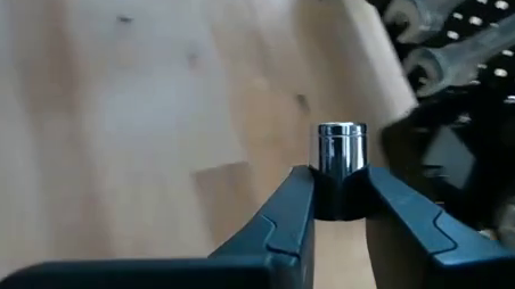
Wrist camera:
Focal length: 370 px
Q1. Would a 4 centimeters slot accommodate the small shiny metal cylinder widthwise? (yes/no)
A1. Yes

